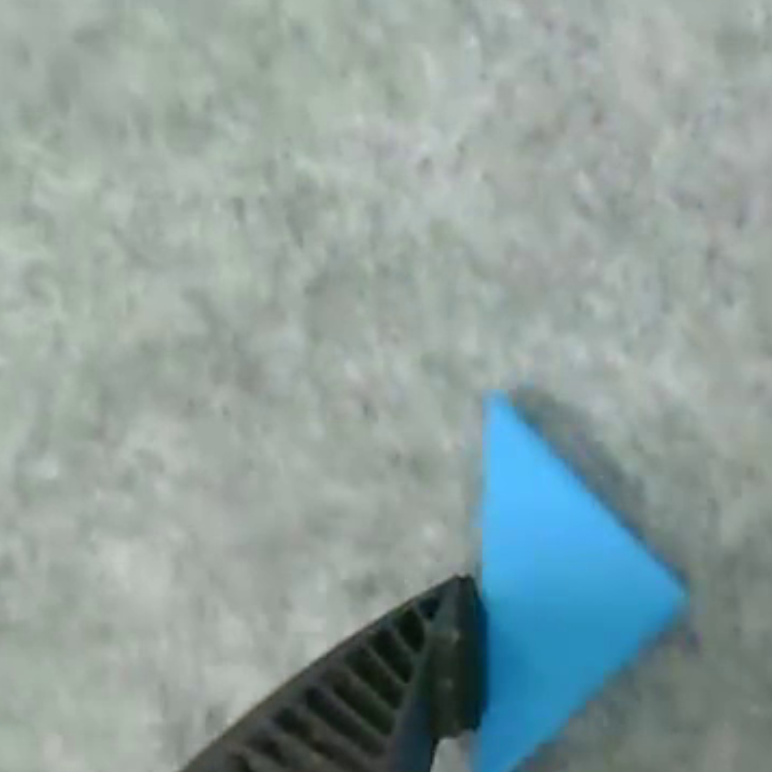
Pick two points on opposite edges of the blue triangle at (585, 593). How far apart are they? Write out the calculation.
True span ≈ 2.4 cm
Edge pixels: (480, 591), (686, 596)
Span in pixels = √((686 - 480)² + (596 - 591)²) = 206 px
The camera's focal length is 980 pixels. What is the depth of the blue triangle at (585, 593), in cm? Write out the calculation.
Depth = focal length · true span / span in pixels = 980 · 2.4 / 206 = 11.4 cm
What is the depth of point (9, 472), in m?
0.13
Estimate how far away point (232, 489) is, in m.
0.12
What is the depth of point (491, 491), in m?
0.12
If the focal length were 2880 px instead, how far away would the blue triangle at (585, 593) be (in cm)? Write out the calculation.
Depth = focal length · true span / span in pixels = 2880 · 2.4 / 206 = 33.6 cm
